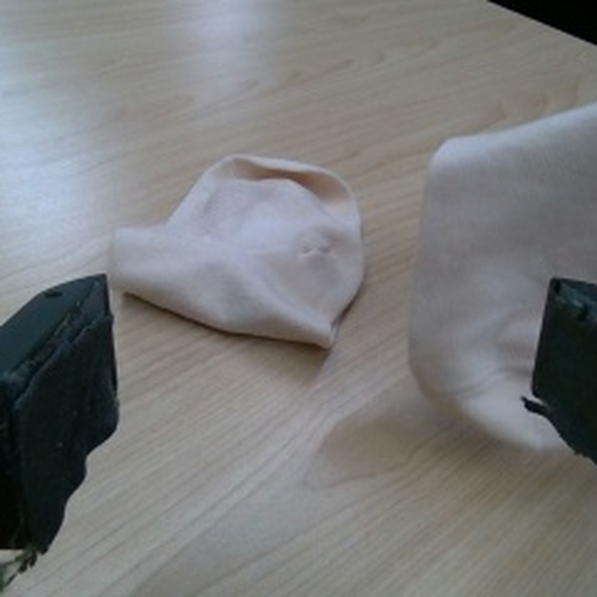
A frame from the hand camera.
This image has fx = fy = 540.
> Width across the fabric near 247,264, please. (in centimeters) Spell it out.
eight centimetres
